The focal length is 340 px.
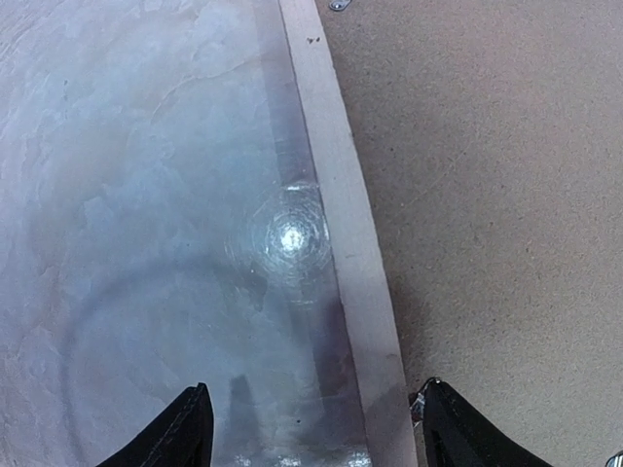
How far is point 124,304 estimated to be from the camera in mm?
131

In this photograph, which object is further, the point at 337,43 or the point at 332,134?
the point at 337,43

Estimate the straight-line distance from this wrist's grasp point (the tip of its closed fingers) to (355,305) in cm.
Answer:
3.5

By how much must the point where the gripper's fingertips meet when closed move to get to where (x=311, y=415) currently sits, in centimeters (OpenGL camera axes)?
(-0.2, -1.9, -2.6)

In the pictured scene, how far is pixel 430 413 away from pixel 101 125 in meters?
0.188

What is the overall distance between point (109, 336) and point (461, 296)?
0.486 ft

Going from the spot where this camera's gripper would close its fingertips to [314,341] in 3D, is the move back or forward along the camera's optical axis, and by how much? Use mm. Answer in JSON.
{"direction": "forward", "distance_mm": 30}

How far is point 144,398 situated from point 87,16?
0.233m

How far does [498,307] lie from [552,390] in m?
0.050

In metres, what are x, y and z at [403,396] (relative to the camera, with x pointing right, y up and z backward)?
(0.031, -0.055, -0.106)

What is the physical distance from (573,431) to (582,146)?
13.7 cm

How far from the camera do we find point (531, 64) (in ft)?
0.447

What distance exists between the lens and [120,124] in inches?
5.69

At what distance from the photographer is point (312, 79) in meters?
0.127

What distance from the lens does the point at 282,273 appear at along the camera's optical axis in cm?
12.9

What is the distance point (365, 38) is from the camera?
0.143 meters

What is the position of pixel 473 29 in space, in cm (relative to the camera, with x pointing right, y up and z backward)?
(8.3, 10.5, -14.2)

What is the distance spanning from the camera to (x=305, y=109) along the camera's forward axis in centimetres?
12.5

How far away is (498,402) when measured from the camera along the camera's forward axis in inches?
4.50

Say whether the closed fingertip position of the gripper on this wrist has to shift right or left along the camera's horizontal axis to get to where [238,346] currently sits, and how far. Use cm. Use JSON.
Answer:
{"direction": "left", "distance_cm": 3.0}

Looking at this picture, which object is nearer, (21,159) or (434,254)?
(434,254)

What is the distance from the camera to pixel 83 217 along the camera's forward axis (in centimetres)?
13.8

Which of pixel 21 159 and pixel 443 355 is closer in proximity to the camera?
pixel 443 355

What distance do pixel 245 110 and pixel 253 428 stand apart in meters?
0.132

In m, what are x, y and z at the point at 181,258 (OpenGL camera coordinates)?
(-0.053, -0.010, -0.132)
